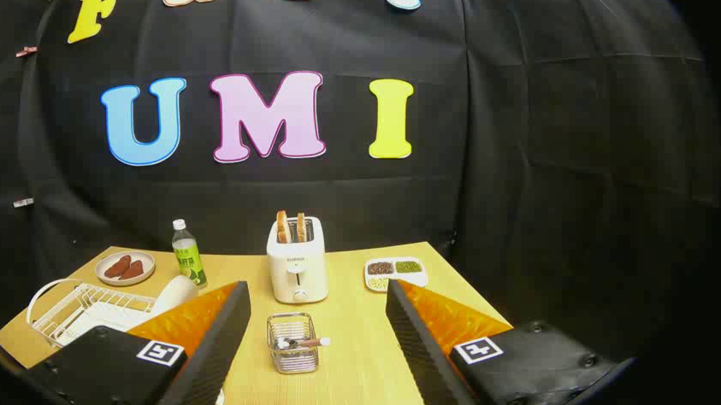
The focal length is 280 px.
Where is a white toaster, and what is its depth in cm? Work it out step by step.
Pixel: (298, 265)
Edges: (269, 262), (324, 257)
Size in pixels = sqrt((324 - 269)^2 + (262 - 257)^2) = 55 px
Physical size: about 10.8 cm
Distance = focal length * physical size / size in pixels = 280 * 10.8 / 55 = 55.0 cm
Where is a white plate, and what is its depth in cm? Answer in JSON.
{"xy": [134, 255], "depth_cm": 69.3}
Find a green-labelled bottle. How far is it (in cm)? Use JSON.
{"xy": [184, 243], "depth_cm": 56.3}
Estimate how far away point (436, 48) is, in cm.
88.8
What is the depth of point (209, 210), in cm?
81.0
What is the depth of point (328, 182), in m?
0.87
